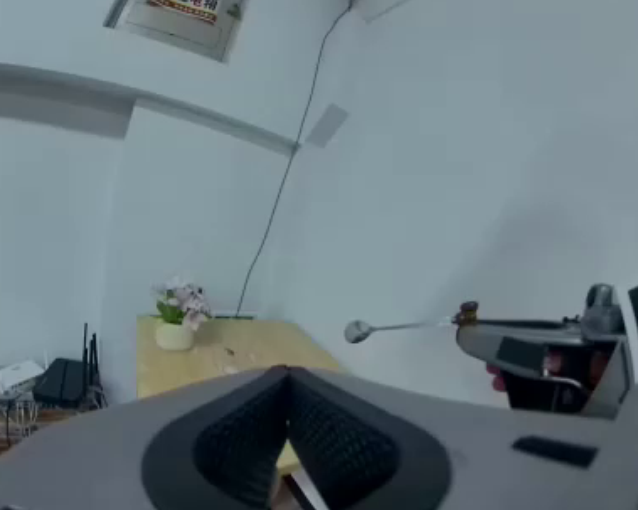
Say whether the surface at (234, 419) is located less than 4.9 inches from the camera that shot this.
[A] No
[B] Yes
B
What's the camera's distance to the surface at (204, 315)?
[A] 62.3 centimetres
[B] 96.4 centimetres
A
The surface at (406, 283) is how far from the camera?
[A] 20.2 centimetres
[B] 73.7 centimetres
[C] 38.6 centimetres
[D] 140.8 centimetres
B
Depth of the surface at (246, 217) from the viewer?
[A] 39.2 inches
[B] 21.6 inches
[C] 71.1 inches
A
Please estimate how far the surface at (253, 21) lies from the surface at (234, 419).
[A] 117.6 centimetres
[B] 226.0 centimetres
A
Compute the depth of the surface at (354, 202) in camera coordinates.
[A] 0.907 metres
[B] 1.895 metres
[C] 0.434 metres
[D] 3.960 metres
A
